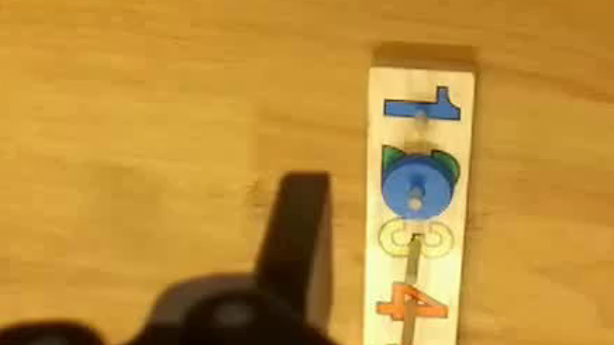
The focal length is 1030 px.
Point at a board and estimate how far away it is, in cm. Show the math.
Location: (441, 269)
Endpoints: (366, 216), (466, 222)
Span in the image = √((466 − 366)² + (222 − 216)²) = 100 px
Real span ≈ 5.4 cm
Distance from the camera = focal length × real span / span in the image = 1030 × 5.4 / 100 = 55.6 cm
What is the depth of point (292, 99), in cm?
53.9
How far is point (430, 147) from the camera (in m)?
0.54
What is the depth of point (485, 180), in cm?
55.6
